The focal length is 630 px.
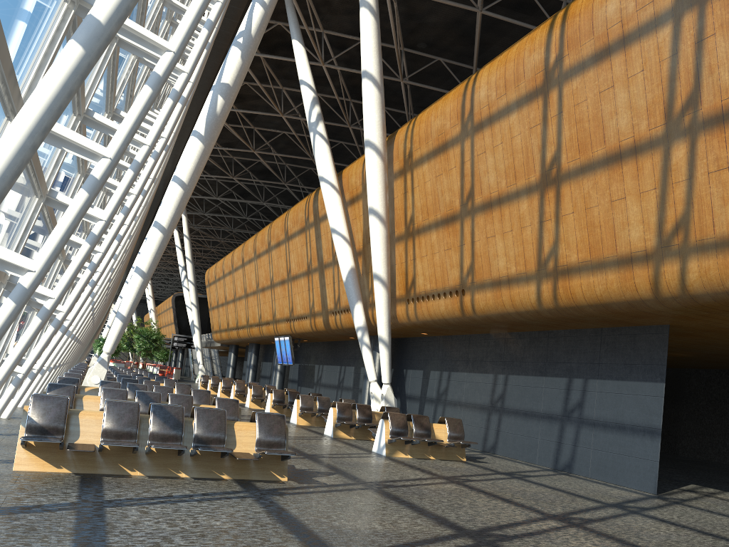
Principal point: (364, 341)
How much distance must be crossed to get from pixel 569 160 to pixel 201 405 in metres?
7.68

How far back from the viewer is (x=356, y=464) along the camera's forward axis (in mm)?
10888

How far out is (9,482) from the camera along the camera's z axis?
6.49m

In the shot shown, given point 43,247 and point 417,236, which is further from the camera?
point 417,236

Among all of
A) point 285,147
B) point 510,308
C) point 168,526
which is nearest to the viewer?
point 168,526

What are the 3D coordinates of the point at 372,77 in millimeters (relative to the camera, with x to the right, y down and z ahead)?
(204, -6597, 15667)

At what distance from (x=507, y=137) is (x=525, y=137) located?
56 centimetres

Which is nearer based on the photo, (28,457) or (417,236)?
(28,457)

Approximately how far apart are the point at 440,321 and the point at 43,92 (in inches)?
525

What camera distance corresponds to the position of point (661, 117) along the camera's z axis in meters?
8.93

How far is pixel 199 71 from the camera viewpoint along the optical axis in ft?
35.8

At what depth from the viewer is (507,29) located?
2838 centimetres

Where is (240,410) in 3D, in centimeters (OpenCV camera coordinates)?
(-226, 125, 1141)

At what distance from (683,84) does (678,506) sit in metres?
6.34

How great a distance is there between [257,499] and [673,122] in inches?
296

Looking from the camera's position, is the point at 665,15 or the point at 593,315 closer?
the point at 665,15

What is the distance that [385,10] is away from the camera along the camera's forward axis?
27.2 m

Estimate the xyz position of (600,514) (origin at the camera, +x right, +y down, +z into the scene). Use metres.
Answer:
(3.17, 2.32, 8.43)

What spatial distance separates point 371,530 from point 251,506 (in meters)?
1.38

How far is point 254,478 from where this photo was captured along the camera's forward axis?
8.23 metres

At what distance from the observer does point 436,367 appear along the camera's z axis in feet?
61.3

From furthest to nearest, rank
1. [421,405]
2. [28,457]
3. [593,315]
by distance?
[421,405]
[593,315]
[28,457]

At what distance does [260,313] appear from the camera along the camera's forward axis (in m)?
31.2
